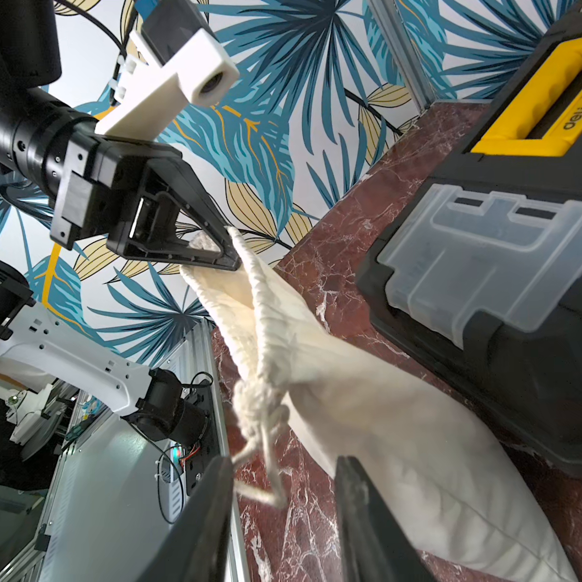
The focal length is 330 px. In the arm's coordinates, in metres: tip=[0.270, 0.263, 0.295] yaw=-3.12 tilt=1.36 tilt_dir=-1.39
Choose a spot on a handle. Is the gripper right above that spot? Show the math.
Handle: pixel (576, 117)
Going straight down, the gripper lands at: (418, 550)
Error right in the image ≈ 0.184 m
Error up in the image ≈ 0.209 m
Image right, in the arm's axes = (cos(yaw), sin(yaw)) = (cos(-3.12), sin(-3.12)) = (-1.000, -0.022)
Image up, in the arm's axes = (-sin(yaw), cos(yaw)) = (0.022, -1.000)
Move = error right × image right + error up × image up = 0.184 × (-1.000, -0.022) + 0.209 × (0.022, -1.000) = (-0.179, -0.213) m
Goal = tip + move = (0.270, 0.263) + (-0.179, -0.213) = (0.091, 0.050) m
Length of the move = √((-0.179)² + (-0.213)²) = 0.278 m
Lined up (within 0.02 m)? 0.278 ≥ 0.02, so no
